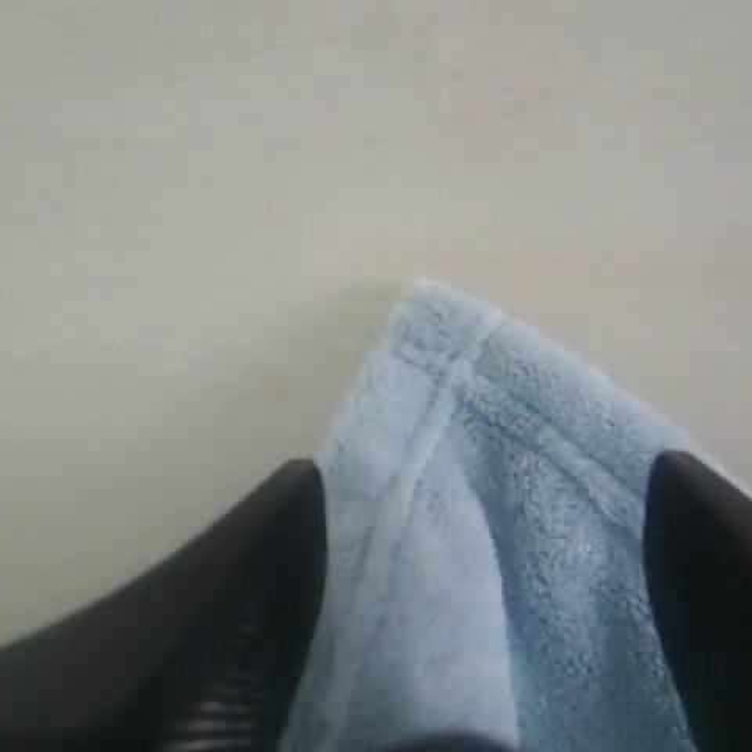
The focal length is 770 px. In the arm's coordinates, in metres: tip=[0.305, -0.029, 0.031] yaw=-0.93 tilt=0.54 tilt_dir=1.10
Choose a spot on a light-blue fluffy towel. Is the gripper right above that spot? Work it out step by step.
Light-blue fluffy towel: at (520, 533)
Where the gripper would land: (540, 521)
Gap right in the picture ≈ -0.004 m
Gap up in the picture ≈ -0.002 m
Picture right, in the arm's axes = (cos(yaw), sin(yaw)) = (cos(-0.93), sin(-0.93)) = (0.598, -0.802)
Picture up, in the arm's axes = (-sin(yaw), cos(yaw)) = (0.802, 0.598)
Move = gap right * picture right + gap up * picture up = -0.004 * (0.598, -0.802) + (-0.002) * (0.802, 0.598) = (-0.004, 0.002) m
New position = tip + move = (0.305, -0.029) + (-0.004, 0.002) = (0.301, -0.027) m
Distance to move = sqrt((-0.004)^2 + 0.002^2) = 0.004 m
Lined up (within 0.02 m)? 0.004 < 0.02, so yes
